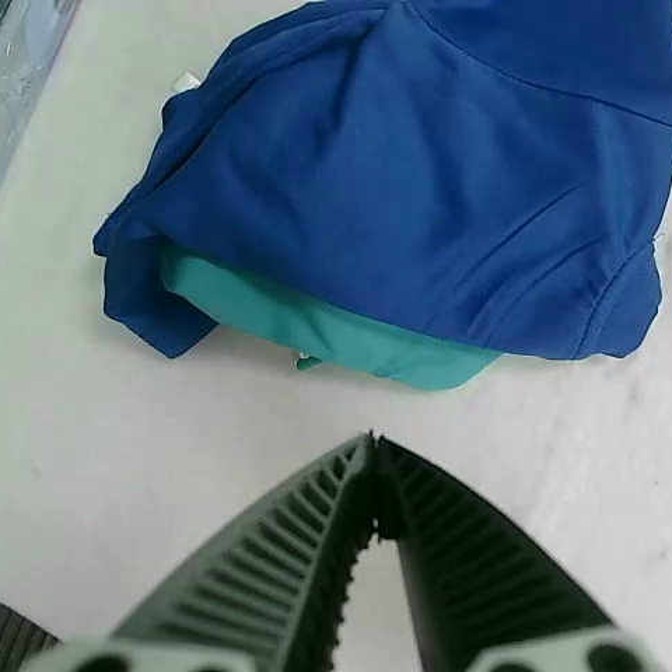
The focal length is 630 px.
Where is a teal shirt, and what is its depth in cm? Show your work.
Pixel: (371, 343)
Endpoints: (161, 281), (466, 382)
Size in pixels = √((466 − 161)² + (382 − 281)²) = 321 px
Physical size ≈ 13.8 cm
Depth = focal length × physical size ÷ size in pixels = 630 × 13.8 ÷ 321 = 27.1 cm
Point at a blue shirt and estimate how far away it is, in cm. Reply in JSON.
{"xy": [440, 184], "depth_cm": 26.0}
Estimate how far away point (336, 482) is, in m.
0.114
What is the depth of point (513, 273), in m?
0.263
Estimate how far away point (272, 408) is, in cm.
31.6
